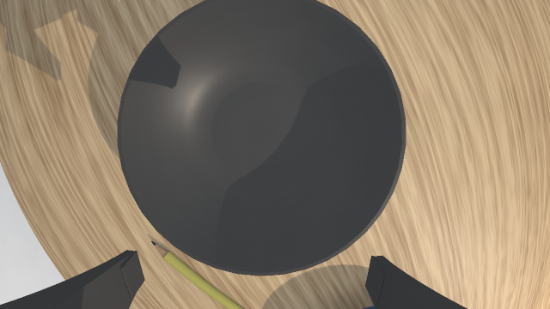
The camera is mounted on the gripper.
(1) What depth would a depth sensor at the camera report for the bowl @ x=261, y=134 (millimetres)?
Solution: 199mm
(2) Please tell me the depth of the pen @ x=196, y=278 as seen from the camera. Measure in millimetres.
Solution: 221mm
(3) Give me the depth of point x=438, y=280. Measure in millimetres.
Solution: 237mm
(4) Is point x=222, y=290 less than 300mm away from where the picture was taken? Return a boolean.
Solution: true
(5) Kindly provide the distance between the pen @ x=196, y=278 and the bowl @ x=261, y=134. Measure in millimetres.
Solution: 150mm
